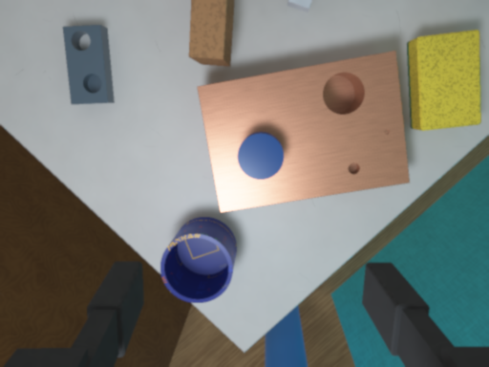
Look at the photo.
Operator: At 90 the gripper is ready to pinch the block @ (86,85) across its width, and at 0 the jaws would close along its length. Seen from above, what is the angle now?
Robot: 87 degrees
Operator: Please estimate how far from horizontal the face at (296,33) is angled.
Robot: 0 degrees
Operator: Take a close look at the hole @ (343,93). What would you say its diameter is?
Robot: 4.6 cm
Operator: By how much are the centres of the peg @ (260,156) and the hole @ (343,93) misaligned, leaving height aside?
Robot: 11.2 cm
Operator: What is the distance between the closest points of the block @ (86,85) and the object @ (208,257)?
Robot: 17.8 cm
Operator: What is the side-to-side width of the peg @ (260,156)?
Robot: 5.0 cm
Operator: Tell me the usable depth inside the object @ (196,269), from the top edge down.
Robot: 7.3 cm
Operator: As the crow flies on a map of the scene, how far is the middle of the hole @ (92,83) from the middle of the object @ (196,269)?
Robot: 24.9 cm
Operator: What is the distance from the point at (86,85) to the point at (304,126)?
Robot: 27.1 cm
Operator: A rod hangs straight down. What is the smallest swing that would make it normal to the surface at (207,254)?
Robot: 0 degrees
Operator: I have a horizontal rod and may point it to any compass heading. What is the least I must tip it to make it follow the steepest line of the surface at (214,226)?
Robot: 90 degrees
